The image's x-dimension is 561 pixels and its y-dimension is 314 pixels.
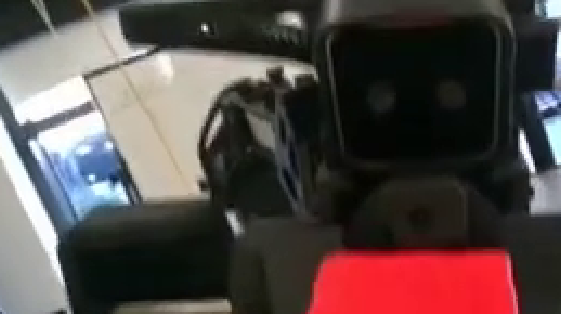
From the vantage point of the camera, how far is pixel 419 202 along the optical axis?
17.9cm

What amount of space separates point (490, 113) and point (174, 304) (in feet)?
0.328

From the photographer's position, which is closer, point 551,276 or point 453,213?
point 551,276

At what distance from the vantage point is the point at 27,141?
11.529ft

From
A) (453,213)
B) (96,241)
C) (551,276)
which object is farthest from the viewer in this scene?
(96,241)

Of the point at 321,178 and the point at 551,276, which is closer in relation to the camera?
the point at 551,276

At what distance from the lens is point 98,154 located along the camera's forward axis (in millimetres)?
3504

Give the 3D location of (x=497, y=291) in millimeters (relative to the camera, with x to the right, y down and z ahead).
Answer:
(32, 19, 98)

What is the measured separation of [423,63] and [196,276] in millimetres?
83

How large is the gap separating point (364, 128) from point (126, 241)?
0.231ft

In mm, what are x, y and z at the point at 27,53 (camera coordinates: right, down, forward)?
(-1113, -452, 3505)

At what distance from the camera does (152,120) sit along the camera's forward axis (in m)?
3.119

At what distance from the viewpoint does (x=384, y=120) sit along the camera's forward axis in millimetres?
187

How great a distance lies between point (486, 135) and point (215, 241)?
3.07 inches

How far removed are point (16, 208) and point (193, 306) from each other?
3.358 m

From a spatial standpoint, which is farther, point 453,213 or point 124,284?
point 124,284

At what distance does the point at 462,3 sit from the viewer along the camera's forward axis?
6.92 inches

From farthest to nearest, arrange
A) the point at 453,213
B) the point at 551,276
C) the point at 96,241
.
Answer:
the point at 96,241
the point at 453,213
the point at 551,276

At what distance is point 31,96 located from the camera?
3.512 m

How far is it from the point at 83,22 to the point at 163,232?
3.461 metres

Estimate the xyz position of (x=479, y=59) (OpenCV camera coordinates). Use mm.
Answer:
(51, -25, 178)

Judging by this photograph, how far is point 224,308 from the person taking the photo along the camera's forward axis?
19.3cm

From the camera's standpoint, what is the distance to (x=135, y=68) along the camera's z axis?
3.126 m
